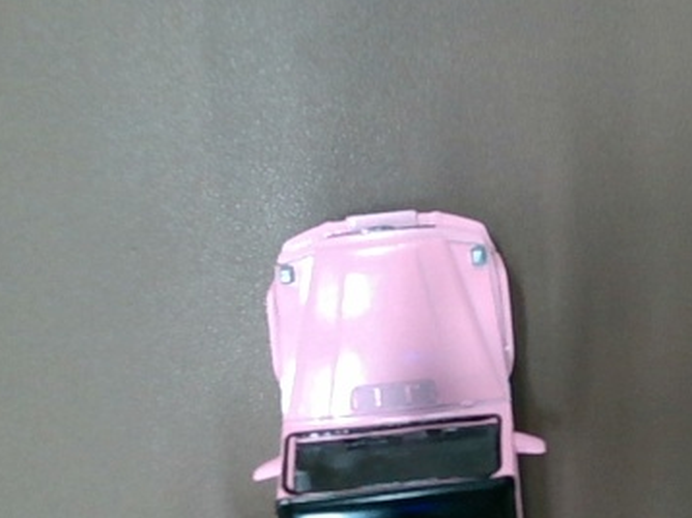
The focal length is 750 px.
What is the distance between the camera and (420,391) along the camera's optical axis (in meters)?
0.144

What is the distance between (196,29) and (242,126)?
0.024m

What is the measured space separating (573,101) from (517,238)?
34 millimetres

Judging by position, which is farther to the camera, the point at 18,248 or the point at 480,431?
the point at 18,248

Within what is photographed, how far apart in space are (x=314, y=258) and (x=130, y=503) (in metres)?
0.079

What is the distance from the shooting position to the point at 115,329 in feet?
0.601

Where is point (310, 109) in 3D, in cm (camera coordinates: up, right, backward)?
(3.4, -0.8, -17.8)

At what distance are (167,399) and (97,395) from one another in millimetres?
16

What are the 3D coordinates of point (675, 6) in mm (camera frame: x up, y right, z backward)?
(58, 75, -166)

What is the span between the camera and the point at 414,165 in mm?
174

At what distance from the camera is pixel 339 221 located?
17.6 cm

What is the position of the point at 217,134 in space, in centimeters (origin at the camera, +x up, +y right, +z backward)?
(2.8, -2.9, -18.0)

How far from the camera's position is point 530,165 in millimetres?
170

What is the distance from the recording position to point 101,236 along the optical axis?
0.184m

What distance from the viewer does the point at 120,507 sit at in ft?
0.600

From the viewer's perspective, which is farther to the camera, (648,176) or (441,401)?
(648,176)

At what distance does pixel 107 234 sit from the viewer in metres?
0.184

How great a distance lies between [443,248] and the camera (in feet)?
0.491

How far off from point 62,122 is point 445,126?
8.8cm

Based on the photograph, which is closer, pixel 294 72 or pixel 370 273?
pixel 370 273
